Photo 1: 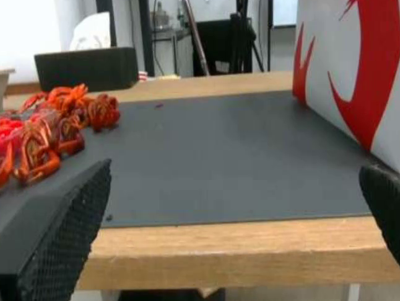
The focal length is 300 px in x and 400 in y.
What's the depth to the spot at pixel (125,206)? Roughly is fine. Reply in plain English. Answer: Estimated at 257 mm.
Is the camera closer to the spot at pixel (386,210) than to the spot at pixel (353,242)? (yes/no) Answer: Yes.
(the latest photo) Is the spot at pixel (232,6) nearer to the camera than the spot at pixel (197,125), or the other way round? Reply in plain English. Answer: That would be the spot at pixel (197,125).
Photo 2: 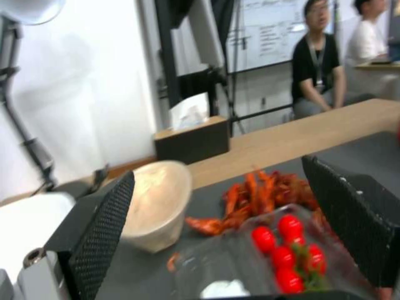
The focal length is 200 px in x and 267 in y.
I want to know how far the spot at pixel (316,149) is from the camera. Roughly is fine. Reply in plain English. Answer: Approximately 528 mm.
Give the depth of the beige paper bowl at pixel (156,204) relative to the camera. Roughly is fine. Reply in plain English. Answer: Roughly 405 mm.
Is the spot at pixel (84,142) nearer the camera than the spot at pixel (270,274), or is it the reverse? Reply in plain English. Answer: That's the spot at pixel (270,274).
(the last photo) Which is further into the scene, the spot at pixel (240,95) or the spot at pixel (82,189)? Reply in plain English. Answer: The spot at pixel (240,95).
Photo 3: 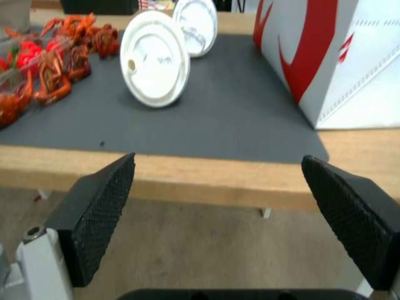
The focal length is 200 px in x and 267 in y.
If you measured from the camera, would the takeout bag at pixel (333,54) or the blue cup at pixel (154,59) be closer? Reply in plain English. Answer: Going with the takeout bag.
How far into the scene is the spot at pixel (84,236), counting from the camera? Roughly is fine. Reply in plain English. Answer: The camera is 73 mm from the spot at pixel (84,236).
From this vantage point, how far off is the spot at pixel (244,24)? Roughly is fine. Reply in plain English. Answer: 598 mm, roughly.
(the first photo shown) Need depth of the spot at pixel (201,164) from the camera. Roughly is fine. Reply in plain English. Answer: 313 mm or so.
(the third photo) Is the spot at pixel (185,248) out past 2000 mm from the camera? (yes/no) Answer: No.
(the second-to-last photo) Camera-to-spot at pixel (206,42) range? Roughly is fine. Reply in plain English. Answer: About 1249 mm.
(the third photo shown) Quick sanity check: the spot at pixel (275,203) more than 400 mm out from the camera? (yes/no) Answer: No.
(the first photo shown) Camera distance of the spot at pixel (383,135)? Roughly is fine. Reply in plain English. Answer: 265 mm, roughly.
